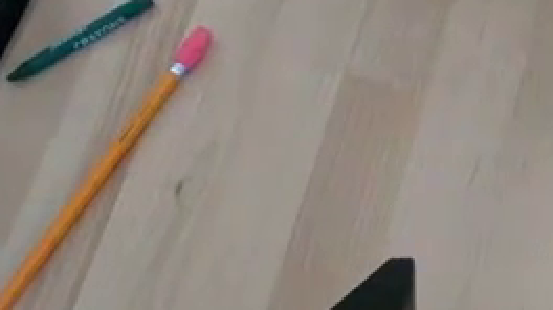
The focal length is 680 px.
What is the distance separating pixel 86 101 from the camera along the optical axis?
398mm

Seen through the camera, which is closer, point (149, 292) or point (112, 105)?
point (149, 292)

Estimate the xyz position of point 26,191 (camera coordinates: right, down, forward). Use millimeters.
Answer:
(-127, 20, 388)

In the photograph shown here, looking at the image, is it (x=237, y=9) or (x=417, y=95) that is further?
(x=237, y=9)

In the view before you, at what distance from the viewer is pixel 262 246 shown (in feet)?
1.157

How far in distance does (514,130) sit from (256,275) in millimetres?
153

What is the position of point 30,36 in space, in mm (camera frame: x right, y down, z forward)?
(-133, -66, 419)

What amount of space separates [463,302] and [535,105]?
0.113 meters

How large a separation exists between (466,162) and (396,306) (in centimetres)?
27.5

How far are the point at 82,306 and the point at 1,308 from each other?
39 mm

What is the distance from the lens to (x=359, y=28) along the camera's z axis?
1.253ft

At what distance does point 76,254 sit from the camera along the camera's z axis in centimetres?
37.1

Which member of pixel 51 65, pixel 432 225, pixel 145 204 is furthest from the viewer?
pixel 51 65

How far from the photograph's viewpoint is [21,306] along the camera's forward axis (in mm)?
367

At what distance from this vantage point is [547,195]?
0.331 metres

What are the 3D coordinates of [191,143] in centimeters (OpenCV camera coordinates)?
(-4.2, -0.6, 37.9)

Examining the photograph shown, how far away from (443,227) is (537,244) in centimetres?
4.9

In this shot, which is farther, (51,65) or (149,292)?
(51,65)

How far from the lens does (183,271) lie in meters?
0.357

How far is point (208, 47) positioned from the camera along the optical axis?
395 mm

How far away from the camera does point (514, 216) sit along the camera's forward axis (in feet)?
1.087

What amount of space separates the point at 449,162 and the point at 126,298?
0.577 ft

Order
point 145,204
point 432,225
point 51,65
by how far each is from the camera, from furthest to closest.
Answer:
point 51,65 → point 145,204 → point 432,225
